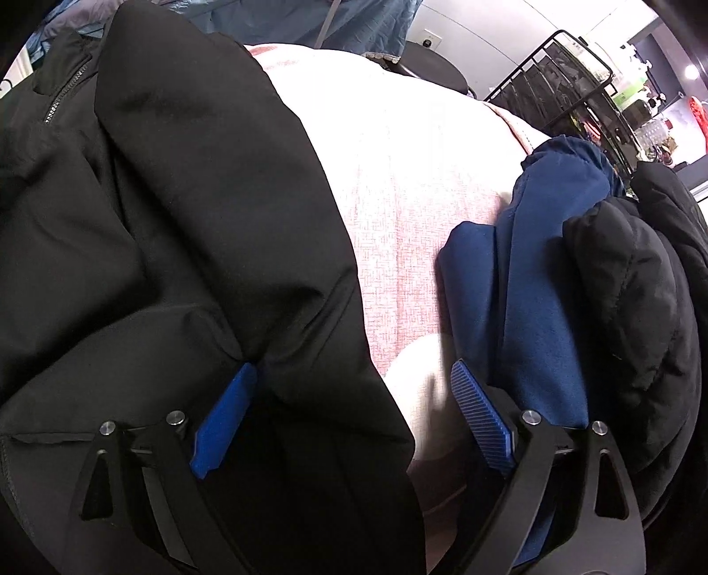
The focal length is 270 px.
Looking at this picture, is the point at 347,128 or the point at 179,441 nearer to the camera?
the point at 179,441

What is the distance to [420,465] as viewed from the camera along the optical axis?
0.394 ft

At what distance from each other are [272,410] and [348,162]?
5.55 inches

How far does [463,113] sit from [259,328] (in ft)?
0.814

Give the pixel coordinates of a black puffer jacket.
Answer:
(629, 286)

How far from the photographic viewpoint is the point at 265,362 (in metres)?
0.108

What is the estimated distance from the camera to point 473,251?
126 mm

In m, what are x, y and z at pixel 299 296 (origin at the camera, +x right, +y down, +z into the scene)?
(-0.023, 0.004, 0.110)

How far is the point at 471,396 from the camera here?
9.3 centimetres

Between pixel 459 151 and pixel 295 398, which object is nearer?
pixel 295 398

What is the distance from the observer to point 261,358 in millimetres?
110

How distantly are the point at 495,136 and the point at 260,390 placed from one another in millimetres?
271

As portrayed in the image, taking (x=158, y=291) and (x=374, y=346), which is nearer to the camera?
(x=158, y=291)

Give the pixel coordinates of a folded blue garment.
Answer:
(531,266)

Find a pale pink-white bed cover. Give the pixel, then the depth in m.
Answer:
(420, 177), 0.164 m

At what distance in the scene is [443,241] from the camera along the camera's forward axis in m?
0.155

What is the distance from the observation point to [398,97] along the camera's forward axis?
0.184m

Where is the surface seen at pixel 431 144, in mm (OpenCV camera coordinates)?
(56, -106, 177)

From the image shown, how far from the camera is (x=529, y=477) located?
1.79 inches

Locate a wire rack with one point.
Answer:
(565, 74)

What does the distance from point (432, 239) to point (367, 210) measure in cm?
4.2
